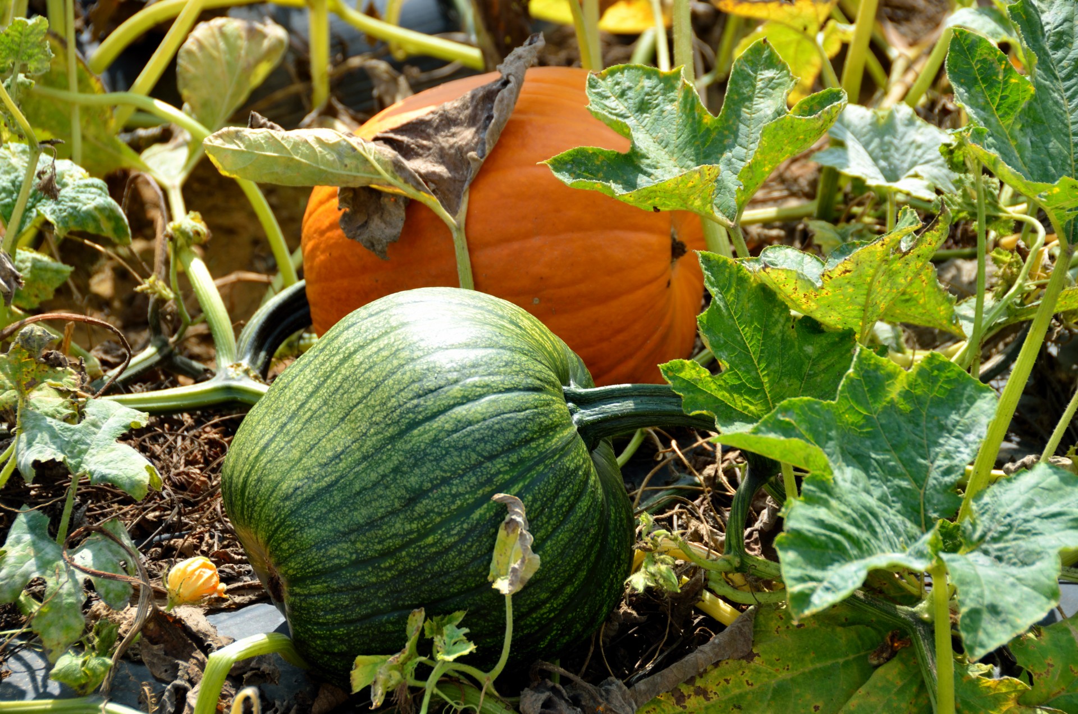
the orange pumpkin at column 529, row 239 size along longest axis ... 308 mm
the large green leaf at column 695, row 135 span ... 201 mm
closer to viewer the large green leaf at column 695, row 135 vs the withered gray leaf at column 460, row 132 ... The large green leaf
depth of the green striped pumpkin at column 431, row 476 ... 829 mm
the green striped pumpkin at column 431, row 476 physical width ... 285 mm
